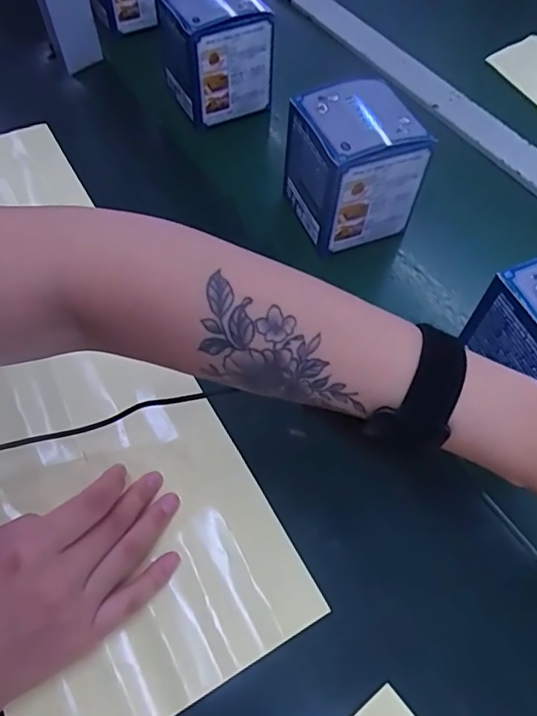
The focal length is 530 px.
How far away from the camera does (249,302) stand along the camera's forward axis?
217 mm

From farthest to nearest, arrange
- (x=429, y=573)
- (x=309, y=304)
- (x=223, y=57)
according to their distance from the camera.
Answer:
(x=223, y=57), (x=429, y=573), (x=309, y=304)

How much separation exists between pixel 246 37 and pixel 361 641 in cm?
48.2

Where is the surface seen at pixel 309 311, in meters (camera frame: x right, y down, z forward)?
(0.017, -0.020, 0.223)

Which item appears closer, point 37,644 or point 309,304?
point 309,304

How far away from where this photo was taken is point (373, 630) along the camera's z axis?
0.291 m

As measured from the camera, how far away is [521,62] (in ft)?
1.882

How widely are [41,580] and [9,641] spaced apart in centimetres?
3.1

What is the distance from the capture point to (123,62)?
23.18 inches

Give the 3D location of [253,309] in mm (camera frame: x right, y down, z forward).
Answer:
(-6, -20, 218)

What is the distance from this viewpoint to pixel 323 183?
1.261ft

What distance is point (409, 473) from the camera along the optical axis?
334 millimetres

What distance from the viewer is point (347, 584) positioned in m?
0.301

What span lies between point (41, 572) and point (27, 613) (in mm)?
19

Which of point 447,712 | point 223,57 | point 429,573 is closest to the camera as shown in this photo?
point 447,712

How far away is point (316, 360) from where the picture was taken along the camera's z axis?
225 millimetres

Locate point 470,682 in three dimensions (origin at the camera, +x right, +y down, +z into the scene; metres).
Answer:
(0.107, 0.173, 0.284)

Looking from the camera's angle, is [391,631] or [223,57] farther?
[223,57]

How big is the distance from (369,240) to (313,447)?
202 mm

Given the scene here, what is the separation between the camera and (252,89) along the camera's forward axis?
1.691 ft

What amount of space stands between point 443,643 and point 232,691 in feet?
0.385

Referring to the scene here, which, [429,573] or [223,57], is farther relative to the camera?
[223,57]

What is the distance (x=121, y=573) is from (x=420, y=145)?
13.27 inches
